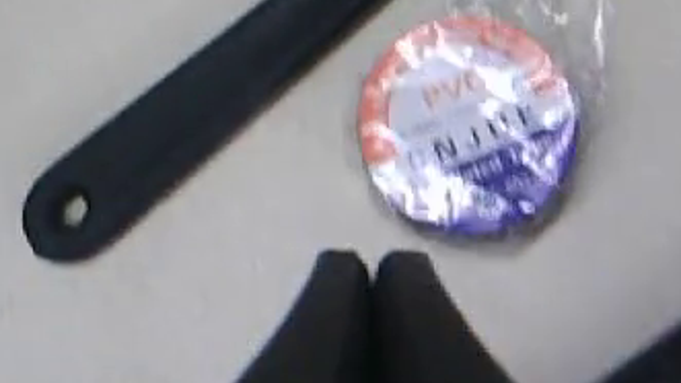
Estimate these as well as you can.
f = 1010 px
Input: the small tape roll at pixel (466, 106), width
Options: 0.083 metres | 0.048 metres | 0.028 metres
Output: 0.048 metres
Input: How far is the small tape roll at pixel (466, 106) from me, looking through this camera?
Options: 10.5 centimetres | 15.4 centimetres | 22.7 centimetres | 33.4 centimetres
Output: 22.7 centimetres
